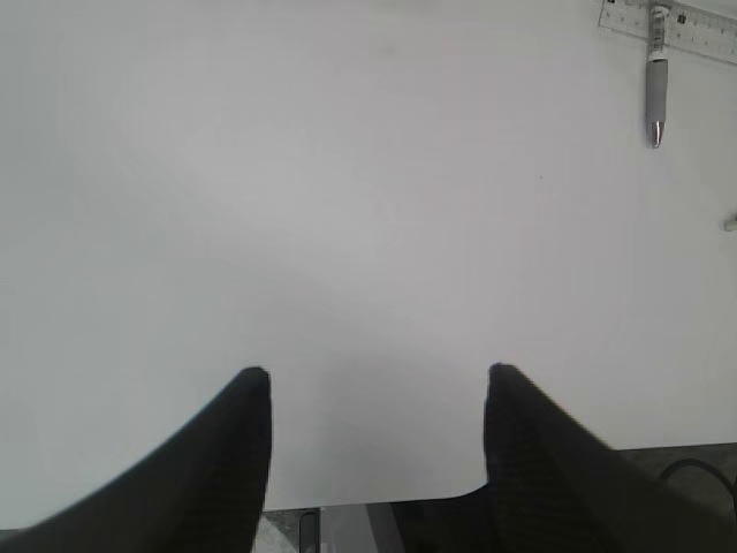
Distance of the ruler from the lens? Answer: Approx. 375 millimetres.
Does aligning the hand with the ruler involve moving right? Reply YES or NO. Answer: YES.
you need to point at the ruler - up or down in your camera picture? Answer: Up.
